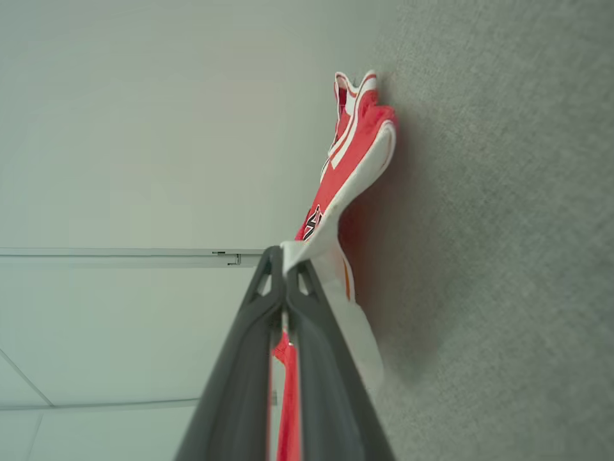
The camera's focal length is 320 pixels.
Point x=21, y=330 appears at a camera distance of 29.4 inches.
Seen from the camera, point x=590, y=219 lies at a depth of 4.0 inches.
The picture puts point x=136, y=34 at a depth of 16.9 inches.
In camera coordinates, point x=443, y=333 has a depth of 6.3 inches.
